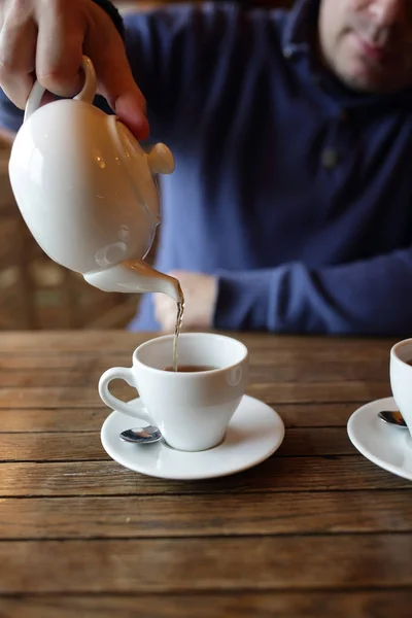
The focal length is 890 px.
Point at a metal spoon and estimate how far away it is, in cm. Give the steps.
Pixel: (141, 435)
Endpoints: (119, 436), (161, 434)
Span in the image = sqrt((161 - 119)^2 + (436 - 434)^2) = 42 px
True span: about 3.3 cm
Depth = focal length * true span / span in the image = 890 * 3.3 / 42 = 69.9 cm
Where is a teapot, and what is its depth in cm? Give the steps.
Pixel: (91, 190)
Endpoints: (37, 82), (138, 290)
Span in the image = sqrt((138 - 37)^2 + (290 - 82)^2) = 231 px
True span: about 16.8 cm
Depth = focal length * true span / span in the image = 890 * 16.8 / 231 = 64.7 cm
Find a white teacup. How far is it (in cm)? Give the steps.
Pixel: (184, 391)
Endpoints: (100, 396), (246, 381)
Span in the image = sqrt((246 - 100)^2 + (396 - 381)^2) = 147 px
True span: about 11.4 cm
Depth = focal length * true span / span in the image = 890 * 11.4 / 147 = 69.0 cm
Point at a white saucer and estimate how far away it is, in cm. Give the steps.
Pixel: (208, 464)
Endpoints: (107, 453), (282, 437)
Span in the image = sqrt((282 - 107)^2 + (453 - 437)^2) = 176 px
True span: about 13.6 cm
Depth = focal length * true span / span in the image = 890 * 13.6 / 176 = 68.8 cm
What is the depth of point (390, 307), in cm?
102.5
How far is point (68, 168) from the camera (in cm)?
63.0
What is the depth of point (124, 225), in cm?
65.5
